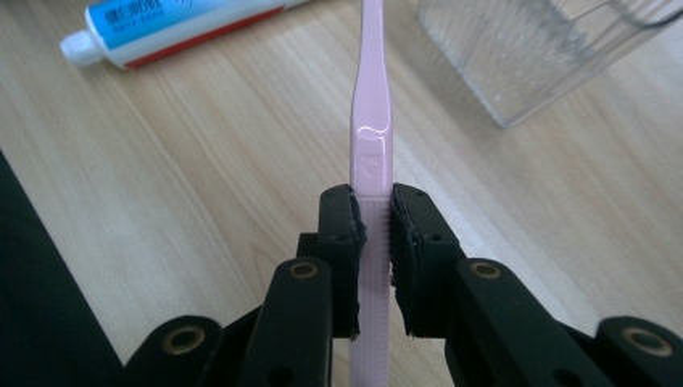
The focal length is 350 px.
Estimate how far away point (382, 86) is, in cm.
9.0
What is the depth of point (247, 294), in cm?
20.4
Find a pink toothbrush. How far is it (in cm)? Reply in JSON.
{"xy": [371, 128], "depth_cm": 9.1}
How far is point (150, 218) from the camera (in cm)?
21.5
